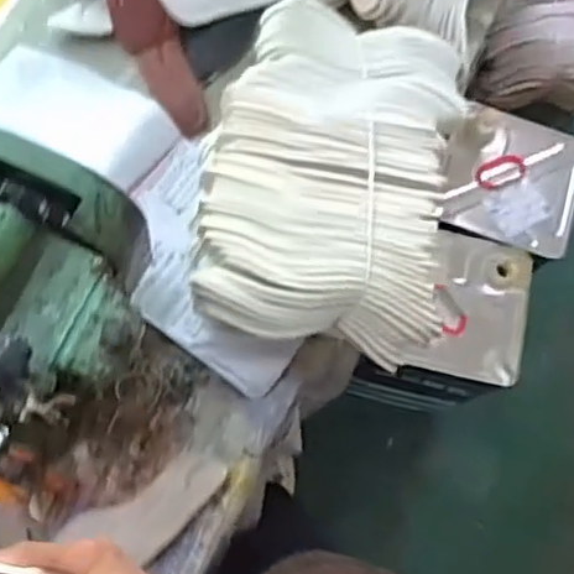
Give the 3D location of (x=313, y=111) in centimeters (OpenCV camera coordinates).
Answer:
(2.4, -18.6, 79.4)

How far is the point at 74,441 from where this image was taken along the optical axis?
73.0 centimetres

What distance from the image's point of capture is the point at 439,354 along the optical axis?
1218 millimetres

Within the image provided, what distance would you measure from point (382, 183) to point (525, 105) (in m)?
1.164

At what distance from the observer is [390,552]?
55.79 inches

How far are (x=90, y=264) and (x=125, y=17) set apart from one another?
42.4 cm

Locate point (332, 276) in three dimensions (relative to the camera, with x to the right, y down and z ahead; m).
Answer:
(0.039, -0.009, 0.705)

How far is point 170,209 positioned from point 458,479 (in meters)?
0.919

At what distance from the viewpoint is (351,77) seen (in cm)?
80.2

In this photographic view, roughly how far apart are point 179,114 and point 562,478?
110.3 centimetres

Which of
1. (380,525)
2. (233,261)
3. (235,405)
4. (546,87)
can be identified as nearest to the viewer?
(233,261)

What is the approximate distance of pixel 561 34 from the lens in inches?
66.02

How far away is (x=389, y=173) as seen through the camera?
753 millimetres

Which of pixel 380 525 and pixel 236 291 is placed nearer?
pixel 236 291

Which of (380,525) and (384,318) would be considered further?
(380,525)

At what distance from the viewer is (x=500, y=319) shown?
124.9 cm

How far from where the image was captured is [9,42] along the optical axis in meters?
0.857

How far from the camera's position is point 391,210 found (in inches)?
28.87

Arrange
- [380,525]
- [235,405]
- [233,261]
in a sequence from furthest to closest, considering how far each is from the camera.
[380,525], [235,405], [233,261]

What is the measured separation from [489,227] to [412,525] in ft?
1.906

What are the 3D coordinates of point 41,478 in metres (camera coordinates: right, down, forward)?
(-0.248, 0.194, 0.699)

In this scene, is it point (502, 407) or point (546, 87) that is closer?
point (502, 407)

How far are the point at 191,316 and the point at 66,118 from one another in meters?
0.320
